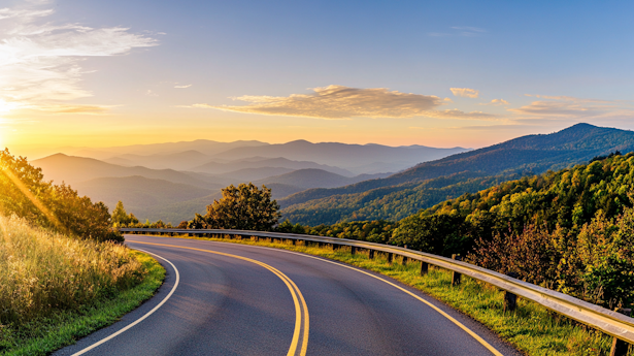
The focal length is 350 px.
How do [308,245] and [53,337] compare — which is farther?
[308,245]

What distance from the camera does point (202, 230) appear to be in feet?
114

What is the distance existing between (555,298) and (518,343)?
4.17 ft

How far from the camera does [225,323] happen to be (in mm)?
7266

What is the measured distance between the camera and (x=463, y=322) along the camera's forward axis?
7.56 m

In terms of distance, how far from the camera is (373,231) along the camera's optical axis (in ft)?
168

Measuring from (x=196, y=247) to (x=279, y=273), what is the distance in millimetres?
13606

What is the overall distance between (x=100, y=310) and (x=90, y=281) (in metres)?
1.41

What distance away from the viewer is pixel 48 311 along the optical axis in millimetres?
7241

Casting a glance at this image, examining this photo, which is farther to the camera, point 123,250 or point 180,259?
point 180,259

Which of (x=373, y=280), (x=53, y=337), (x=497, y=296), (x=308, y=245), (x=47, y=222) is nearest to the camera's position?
(x=53, y=337)

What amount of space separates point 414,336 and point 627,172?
3425 inches

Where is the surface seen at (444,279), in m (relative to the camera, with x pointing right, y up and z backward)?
(4.34, -3.44, -11.79)

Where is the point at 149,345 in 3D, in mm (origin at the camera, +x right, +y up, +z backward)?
(-2951, -2955, -6146)

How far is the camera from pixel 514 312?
8006mm

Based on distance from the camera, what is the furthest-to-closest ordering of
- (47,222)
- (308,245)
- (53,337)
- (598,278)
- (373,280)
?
(308,245), (47,222), (373,280), (598,278), (53,337)

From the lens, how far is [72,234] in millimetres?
17286

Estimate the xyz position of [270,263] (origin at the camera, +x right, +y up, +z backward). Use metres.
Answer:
(-2.11, -3.90, -15.80)

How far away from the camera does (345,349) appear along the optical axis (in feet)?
19.5

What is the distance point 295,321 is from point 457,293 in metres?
5.09

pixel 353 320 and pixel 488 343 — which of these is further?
pixel 353 320

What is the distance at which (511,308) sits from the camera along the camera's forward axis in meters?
8.09

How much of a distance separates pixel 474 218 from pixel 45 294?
124 feet
